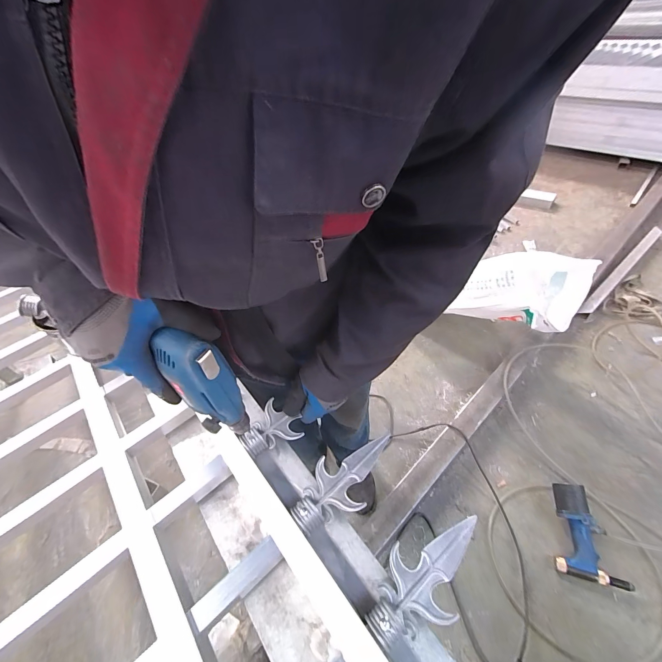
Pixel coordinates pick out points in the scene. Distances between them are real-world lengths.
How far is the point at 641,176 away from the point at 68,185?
2900 mm

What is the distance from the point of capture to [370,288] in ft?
1.286

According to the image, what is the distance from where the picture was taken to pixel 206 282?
21.2cm

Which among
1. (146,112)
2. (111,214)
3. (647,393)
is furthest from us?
(647,393)

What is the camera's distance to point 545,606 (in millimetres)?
833

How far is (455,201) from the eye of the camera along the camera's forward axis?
256 mm

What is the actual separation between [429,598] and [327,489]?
0.517ft

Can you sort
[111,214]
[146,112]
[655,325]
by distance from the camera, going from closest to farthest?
[146,112]
[111,214]
[655,325]

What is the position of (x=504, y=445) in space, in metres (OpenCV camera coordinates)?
(0.606, 0.399, 1.122)

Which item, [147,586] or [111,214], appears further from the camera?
[147,586]

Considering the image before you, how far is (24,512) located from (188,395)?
13.33 inches

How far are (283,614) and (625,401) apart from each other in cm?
135.4

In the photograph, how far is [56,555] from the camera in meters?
1.059

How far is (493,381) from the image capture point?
119.7 cm

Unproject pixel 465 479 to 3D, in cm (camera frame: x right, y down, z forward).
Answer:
(44.3, 48.9, 105.8)

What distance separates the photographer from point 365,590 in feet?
1.223

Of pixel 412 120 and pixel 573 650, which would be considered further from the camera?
pixel 573 650

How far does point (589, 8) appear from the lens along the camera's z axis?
0.154 m

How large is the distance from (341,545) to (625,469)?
1.097 m

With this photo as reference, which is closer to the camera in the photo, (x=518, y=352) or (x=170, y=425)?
(x=170, y=425)

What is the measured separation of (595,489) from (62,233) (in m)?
1.395

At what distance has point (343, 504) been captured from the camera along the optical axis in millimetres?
417

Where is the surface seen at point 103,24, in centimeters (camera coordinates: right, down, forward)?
(-7.9, -10.7, 11.2)
